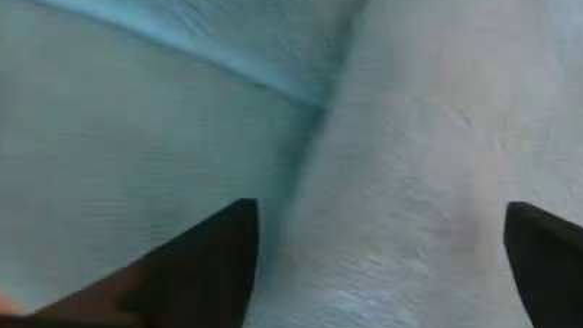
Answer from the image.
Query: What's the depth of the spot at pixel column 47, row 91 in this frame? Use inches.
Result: 4.6 in
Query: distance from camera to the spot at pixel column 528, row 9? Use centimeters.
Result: 12.6 cm
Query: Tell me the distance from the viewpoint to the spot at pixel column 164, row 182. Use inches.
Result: 4.7 in
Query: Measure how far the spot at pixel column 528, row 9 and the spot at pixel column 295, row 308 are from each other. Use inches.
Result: 4.0 in
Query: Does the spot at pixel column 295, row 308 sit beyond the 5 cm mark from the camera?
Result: yes
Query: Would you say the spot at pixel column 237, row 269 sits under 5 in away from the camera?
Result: yes
